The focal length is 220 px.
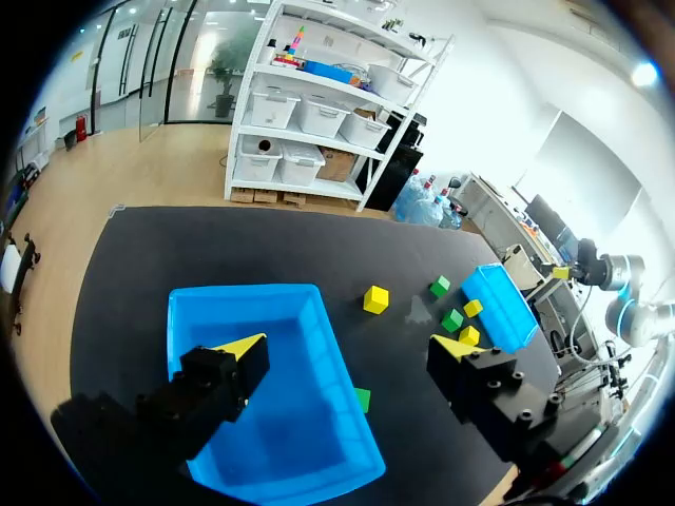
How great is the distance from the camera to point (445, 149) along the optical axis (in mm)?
2265

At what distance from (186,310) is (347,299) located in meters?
0.24

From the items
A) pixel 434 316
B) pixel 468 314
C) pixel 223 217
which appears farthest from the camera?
pixel 468 314

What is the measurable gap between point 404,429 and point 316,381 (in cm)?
14.6

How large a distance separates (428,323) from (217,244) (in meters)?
0.39

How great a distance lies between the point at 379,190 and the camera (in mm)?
1846

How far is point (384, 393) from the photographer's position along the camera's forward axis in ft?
0.86

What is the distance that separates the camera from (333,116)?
1210mm

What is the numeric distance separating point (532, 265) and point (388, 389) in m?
1.99

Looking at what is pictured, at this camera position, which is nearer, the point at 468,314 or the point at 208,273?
the point at 208,273

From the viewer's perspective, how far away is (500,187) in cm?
278.7

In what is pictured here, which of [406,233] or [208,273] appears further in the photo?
[406,233]

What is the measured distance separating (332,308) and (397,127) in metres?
1.66

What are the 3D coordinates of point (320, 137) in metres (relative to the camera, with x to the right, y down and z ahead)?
(-0.180, -0.782, 1.294)

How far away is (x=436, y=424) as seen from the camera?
0.810 feet

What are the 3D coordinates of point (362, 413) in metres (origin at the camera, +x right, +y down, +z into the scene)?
(0.014, 0.150, 0.175)

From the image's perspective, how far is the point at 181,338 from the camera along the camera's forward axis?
0.18 meters

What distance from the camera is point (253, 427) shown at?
0.17 m

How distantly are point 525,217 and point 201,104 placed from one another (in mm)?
4414

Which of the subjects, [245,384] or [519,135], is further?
[519,135]

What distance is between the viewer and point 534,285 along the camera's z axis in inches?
58.09

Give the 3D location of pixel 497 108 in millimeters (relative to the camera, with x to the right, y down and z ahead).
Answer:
(1911, -1908, 1860)

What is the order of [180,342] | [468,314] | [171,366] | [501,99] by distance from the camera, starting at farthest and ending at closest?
[501,99], [468,314], [180,342], [171,366]
